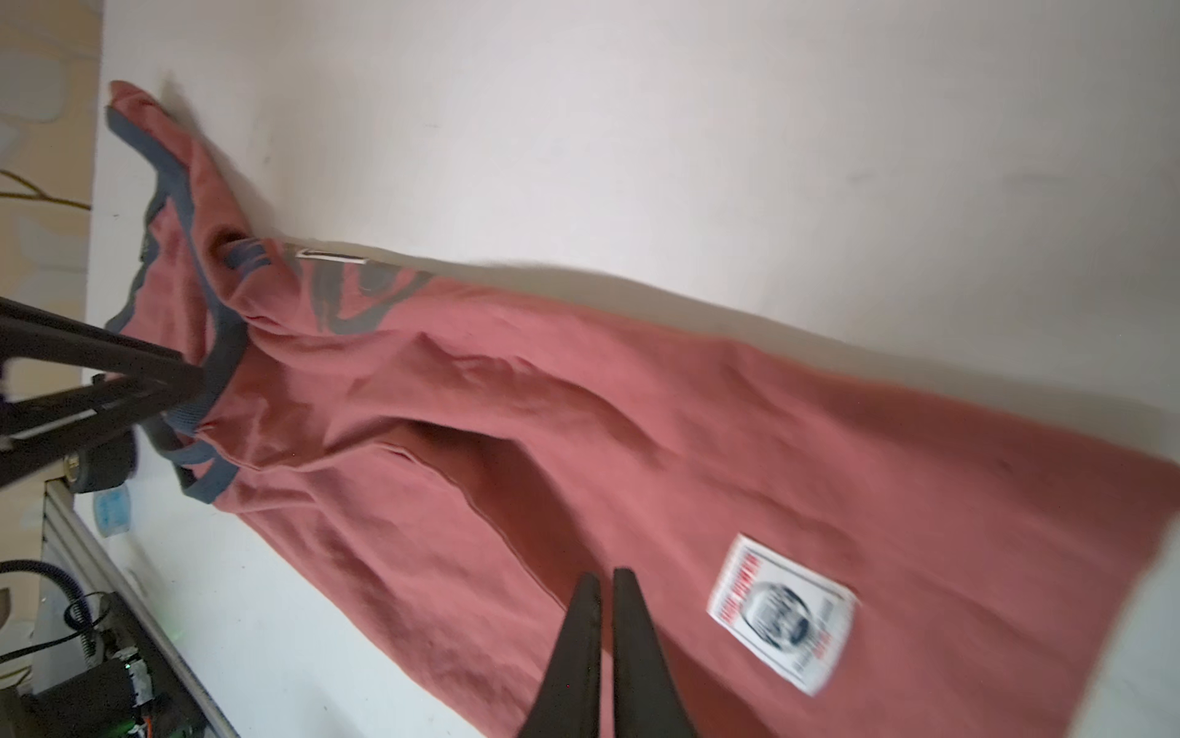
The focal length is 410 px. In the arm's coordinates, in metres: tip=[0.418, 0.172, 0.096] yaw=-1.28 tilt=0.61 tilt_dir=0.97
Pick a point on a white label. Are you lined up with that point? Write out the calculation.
White label: at (784, 608)
Going straight down, the gripper lands at: (667, 503)
Offset right in the image ≈ 0.040 m
Offset up in the image ≈ -0.031 m
Image right, in the arm's axes = (cos(yaw), sin(yaw)) = (cos(-1.28), sin(-1.28)) = (0.287, -0.958)
Image up, in the arm's axes = (-sin(yaw), cos(yaw)) = (0.958, 0.287)
Move = offset right · image right + offset up · image up = 0.040 · (0.287, -0.958) + (-0.031) · (0.958, 0.287) = (-0.018, -0.047) m
Target = tip + move = (0.418, 0.172) + (-0.018, -0.047) = (0.400, 0.125) m
Length of the move = √((-0.018)² + (-0.047)²) = 0.050 m
Lined up (within 0.02 m)? 0.050 ≥ 0.02, so no
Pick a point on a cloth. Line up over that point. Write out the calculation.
Cloth: at (456, 441)
Going straight down, the gripper lands at: (667, 503)
Offset right in the image ≈ -0.104 m
Offset up in the image ≈ 0.012 m
Image right, in the arm's axes = (cos(yaw), sin(yaw)) = (cos(-1.28), sin(-1.28)) = (0.287, -0.958)
Image up, in the arm's axes = (-sin(yaw), cos(yaw)) = (0.958, 0.287)
Move = offset right · image right + offset up · image up = -0.104 · (0.287, -0.958) + 0.012 · (0.958, 0.287) = (-0.018, 0.103) m
Target = tip + move = (0.418, 0.172) + (-0.018, 0.103) = (0.400, 0.275) m
Length of the move = √((-0.018)² + 0.103²) = 0.105 m
Lined up before the move (within 0.02 m)? 0.105 ≥ 0.02, so no
